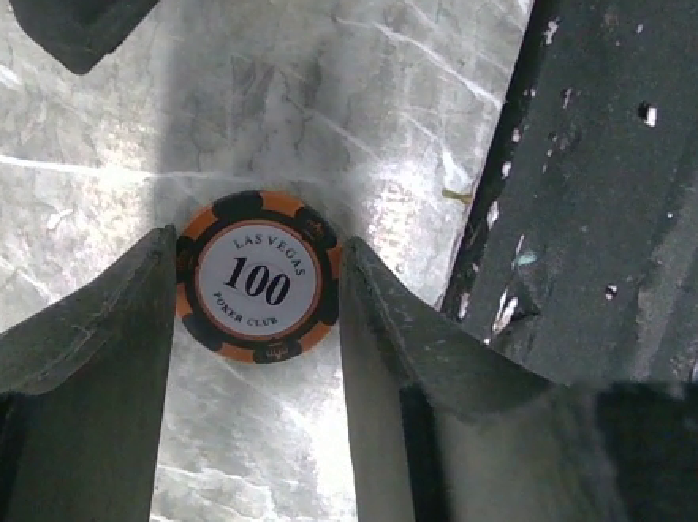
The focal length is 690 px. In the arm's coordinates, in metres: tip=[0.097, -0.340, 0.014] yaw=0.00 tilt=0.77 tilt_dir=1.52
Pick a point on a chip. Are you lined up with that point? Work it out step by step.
Chip: at (255, 250)
Going straight down, the gripper lands at: (261, 246)
Offset right in the image ~ -0.001 m
Offset up in the image ~ -0.001 m
Image right, in the arm's axes = (cos(yaw), sin(yaw)) = (cos(0.00), sin(0.00)) = (1.000, 0.000)
Image up, in the arm's axes = (-sin(yaw), cos(yaw)) = (0.000, 1.000)
Move = offset right * image right + offset up * image up = -0.001 * (1.000, 0.000) + (-0.001) * (0.000, 1.000) = (-0.001, -0.001) m
Target = tip + move = (0.097, -0.340) + (-0.001, -0.001) = (0.096, -0.341) m
Distance to move = sqrt((-0.001)**2 + (-0.001)**2) = 0.001 m
Lined up (within 0.02 m)? 0.001 < 0.02, so yes
